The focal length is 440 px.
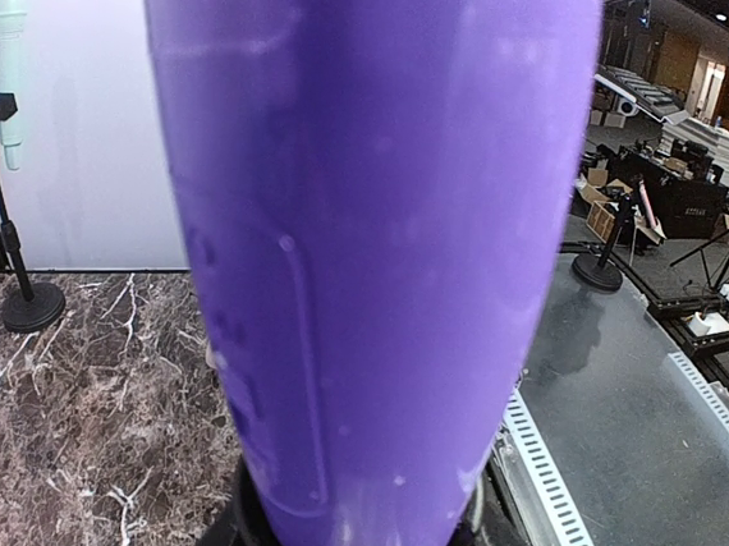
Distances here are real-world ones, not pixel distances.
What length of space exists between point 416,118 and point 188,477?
1.472 ft

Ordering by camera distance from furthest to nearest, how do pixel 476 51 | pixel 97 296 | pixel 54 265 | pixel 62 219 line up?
1. pixel 54 265
2. pixel 62 219
3. pixel 97 296
4. pixel 476 51

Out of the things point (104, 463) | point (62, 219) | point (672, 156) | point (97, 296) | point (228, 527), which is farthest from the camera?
point (672, 156)

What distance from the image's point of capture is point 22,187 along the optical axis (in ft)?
1.951

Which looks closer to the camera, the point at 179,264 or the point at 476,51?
the point at 476,51

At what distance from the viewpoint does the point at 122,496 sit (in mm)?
347

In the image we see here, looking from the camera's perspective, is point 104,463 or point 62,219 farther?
point 62,219

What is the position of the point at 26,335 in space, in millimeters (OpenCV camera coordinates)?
(-479, 91, 491)

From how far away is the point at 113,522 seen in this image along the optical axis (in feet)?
1.057

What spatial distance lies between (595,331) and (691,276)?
2753mm

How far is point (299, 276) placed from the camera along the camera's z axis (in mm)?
42

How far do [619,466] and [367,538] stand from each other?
1.731ft

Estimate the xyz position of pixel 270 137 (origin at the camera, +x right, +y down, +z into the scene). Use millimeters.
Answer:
(-8, -12, 37)

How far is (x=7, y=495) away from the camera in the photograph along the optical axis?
0.305 metres

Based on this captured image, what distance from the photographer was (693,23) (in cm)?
353.0

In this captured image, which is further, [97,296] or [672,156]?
[672,156]

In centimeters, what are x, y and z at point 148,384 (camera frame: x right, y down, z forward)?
(-25.7, 13.4, 47.2)

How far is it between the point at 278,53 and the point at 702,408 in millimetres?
758

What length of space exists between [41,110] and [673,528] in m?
1.048

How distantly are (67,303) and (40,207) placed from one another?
0.214 m

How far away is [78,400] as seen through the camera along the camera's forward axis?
42.8cm

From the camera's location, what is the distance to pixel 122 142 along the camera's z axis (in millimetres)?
602

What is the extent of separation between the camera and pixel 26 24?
1.485ft
